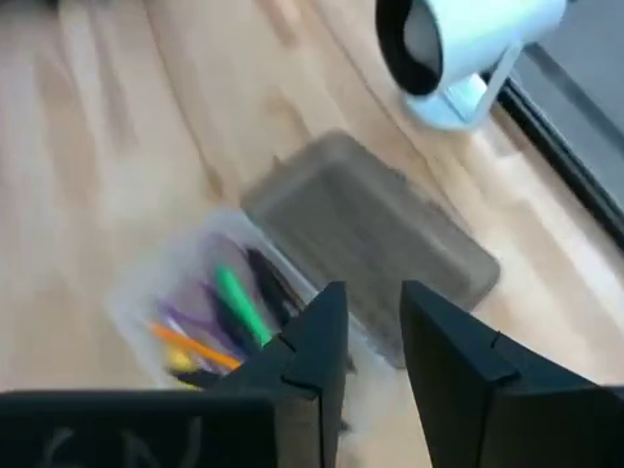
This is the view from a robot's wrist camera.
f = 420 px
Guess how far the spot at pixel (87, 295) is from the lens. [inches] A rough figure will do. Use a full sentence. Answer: In this image, the depth of the spot at pixel (87, 295) is roughly 15 in.
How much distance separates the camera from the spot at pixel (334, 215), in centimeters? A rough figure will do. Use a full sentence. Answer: Relative to the camera, the spot at pixel (334, 215) sits at a depth of 42 cm.
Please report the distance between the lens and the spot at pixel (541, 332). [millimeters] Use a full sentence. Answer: The camera sees the spot at pixel (541, 332) at a depth of 365 mm.
